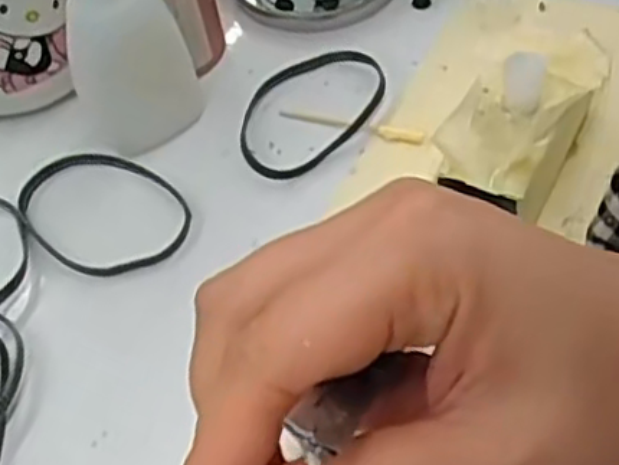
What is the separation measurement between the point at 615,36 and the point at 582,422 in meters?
0.24

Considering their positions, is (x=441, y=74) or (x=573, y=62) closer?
(x=573, y=62)

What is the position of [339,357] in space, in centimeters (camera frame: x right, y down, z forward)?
(0.6, 2.4, 17.3)

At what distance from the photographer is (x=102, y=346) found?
0.31 metres

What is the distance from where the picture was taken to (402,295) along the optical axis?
0.569ft

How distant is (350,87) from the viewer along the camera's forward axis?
370 mm

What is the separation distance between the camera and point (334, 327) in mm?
172

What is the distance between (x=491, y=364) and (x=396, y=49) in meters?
0.22

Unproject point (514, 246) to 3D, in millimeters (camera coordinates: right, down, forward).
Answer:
(41, 3, 180)

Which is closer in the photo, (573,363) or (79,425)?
(573,363)

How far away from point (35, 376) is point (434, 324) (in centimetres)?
17.1

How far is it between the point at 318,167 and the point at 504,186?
81mm

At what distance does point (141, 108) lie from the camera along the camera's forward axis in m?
0.35

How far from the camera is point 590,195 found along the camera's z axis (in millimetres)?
321

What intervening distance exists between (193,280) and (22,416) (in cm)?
7.0

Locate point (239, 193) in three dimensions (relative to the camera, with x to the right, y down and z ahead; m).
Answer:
(-0.026, -0.014, 0.340)

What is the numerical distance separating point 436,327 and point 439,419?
0.068 ft

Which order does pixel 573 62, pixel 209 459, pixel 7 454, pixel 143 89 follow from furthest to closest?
pixel 143 89, pixel 573 62, pixel 7 454, pixel 209 459

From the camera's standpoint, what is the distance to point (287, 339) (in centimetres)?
17.2

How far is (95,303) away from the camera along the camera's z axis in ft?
1.05

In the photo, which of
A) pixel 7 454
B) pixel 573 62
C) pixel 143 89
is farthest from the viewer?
pixel 143 89

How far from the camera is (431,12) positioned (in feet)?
1.29
